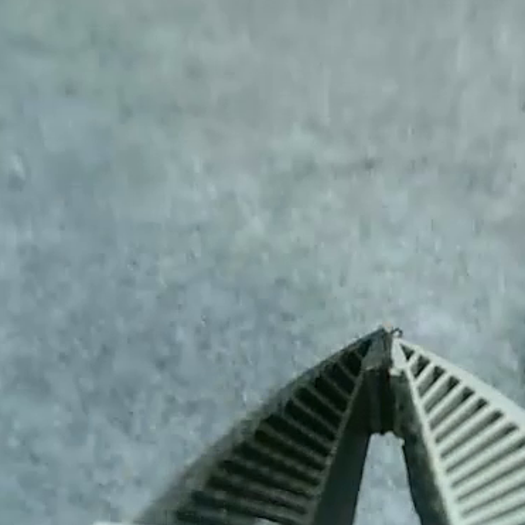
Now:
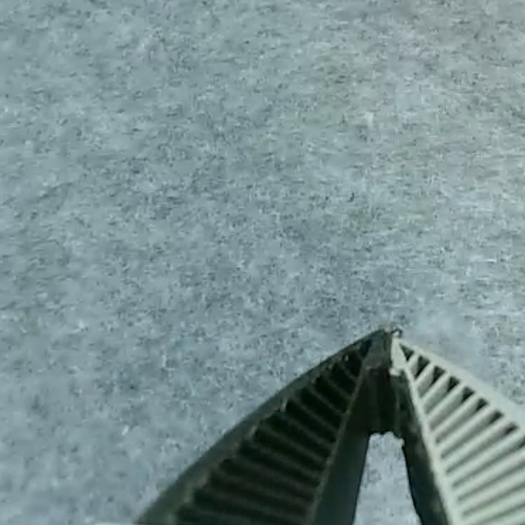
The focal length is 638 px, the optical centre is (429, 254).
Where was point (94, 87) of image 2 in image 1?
out of view
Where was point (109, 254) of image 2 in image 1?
out of view
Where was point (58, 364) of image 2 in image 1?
out of view
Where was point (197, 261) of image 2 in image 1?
out of view
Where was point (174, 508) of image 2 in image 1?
on the gripper
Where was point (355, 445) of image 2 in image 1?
on the gripper
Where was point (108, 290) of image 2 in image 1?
out of view
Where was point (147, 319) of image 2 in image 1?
out of view
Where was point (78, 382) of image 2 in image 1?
out of view
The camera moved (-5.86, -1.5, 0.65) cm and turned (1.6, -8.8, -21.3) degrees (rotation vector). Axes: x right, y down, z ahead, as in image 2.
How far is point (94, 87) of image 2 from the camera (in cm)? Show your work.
In image 1: out of view, so can't triangulate
Depth by eye ≈ 22.4 cm
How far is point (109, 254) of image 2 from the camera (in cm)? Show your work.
In image 1: out of view, so can't triangulate
Depth by eye ≈ 19.7 cm
